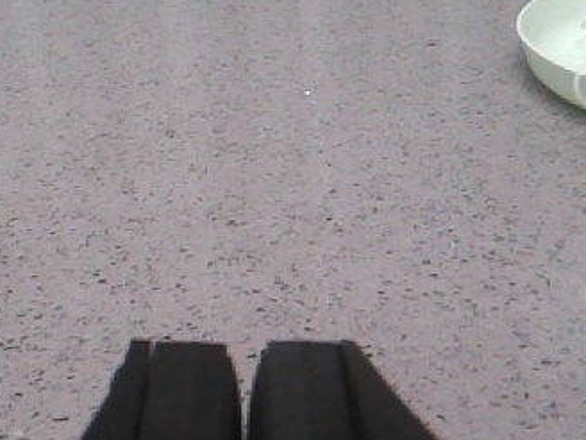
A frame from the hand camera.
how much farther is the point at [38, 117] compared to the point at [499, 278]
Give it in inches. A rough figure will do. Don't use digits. five inches
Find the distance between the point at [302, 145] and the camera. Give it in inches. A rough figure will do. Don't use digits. fourteen inches
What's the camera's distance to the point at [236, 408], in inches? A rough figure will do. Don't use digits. four inches
